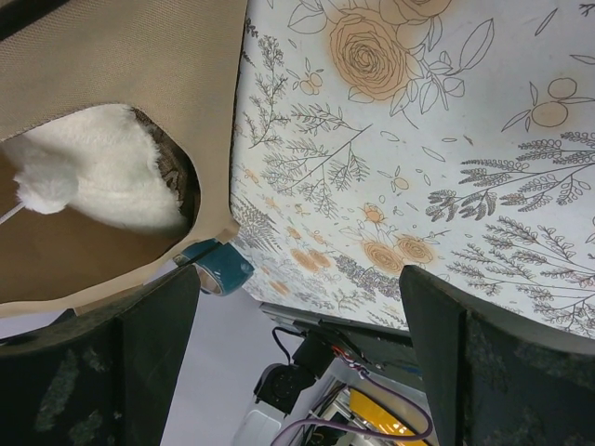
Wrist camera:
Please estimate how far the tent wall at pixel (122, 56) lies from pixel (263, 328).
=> 85.0 cm
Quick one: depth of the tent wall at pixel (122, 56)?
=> 14.9 cm
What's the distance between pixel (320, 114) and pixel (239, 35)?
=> 6.0 cm
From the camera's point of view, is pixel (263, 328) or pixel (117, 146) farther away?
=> pixel (263, 328)
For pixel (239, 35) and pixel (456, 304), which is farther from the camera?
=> pixel (239, 35)
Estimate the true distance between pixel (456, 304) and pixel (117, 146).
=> 25.9 cm
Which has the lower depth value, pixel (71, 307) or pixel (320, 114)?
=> pixel (320, 114)
